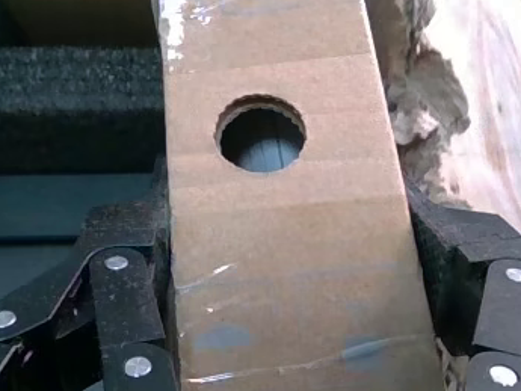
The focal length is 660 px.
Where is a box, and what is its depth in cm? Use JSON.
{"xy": [310, 367], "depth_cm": 12.5}
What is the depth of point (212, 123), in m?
0.142
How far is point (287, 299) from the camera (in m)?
0.129
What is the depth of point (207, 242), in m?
0.133
